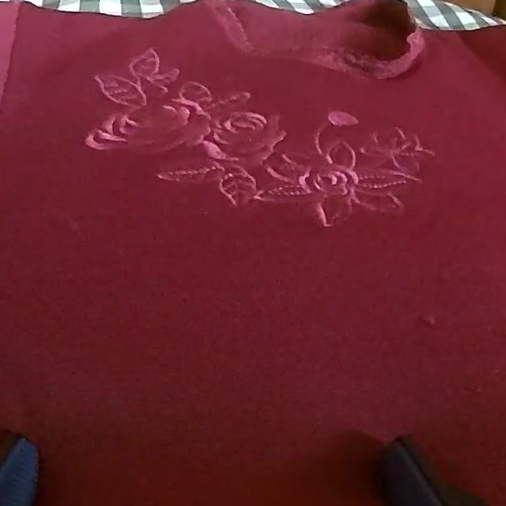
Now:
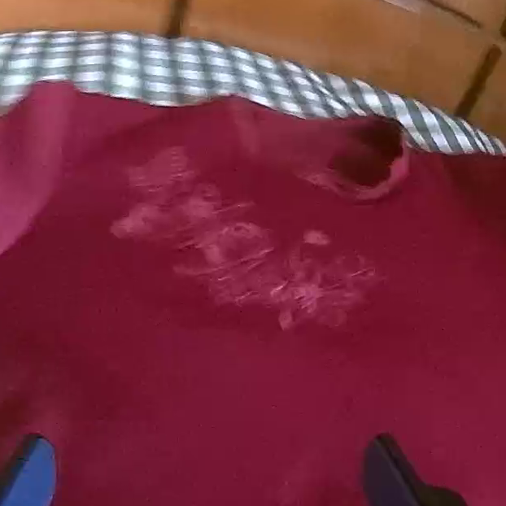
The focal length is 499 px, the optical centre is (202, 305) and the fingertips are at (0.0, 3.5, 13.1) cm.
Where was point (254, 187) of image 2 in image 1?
[248, 78]
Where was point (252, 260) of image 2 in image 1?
[261, 152]
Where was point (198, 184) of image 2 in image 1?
[181, 84]
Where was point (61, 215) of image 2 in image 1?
[14, 140]
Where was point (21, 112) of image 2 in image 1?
out of view
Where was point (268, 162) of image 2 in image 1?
[263, 52]
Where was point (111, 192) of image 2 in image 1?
[75, 106]
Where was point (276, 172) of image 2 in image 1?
[275, 60]
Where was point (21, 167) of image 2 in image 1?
out of view
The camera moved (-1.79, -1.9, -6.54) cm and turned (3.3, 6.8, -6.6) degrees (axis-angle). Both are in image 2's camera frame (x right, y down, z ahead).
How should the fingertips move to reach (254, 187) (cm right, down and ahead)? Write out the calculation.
Match in image 1: (248, 78)
Lens distortion: too large to triangulate
Estimated depth ≈ 27.5 cm
Right of the camera ≈ 2.9 cm
Down from the camera ≈ -6.7 cm
Offset = (right, down, depth) − fingertips = (2.9, -6.7, 27.5) − (0.0, 3.5, 13.1) = (2.9, -10.2, 14.4) cm
Between the fingers? no
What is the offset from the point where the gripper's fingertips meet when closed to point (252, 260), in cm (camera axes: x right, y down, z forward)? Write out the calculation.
Match in image 1: (261, 152)
Lens distortion: small
Without the rotation = (261, 152) rotated by (-3.3, -6.8, 6.6) degrees = (216, 188)
Shift in y = 188 − 260 = -72 px
Pixels from centre = 188 − 305 = -117 px
Depth = (focal length × move down − pixels from centre × move ahead) / shift = (499 × (-1.9) − (-117) × (-6.54)) / (-72) = (-948.1 − 765.18) / (-72) = -1713.28 / (-72) = 23.8 cm
Right of the camera = (x − centre x) × depth / focal length = (252 − 202) × 23.8 / 499 = 2.4 cm
Down from the camera = (y − centre y) × depth / focal length = (260 − 305) × 23.8 / 499 = -2.1 cm
Offset = (right, down, depth) − fingertips = (2.4, -2.1, 23.8) − (0.0, 3.5, 13.1) = (2.4, -5.6, 10.7) cm
Between the fingers? no
